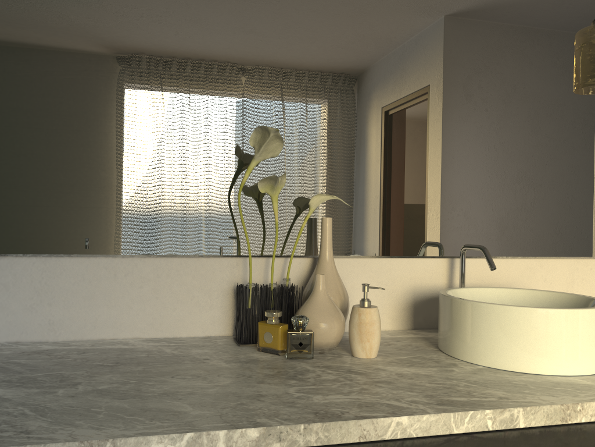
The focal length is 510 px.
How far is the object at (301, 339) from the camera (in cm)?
109.5
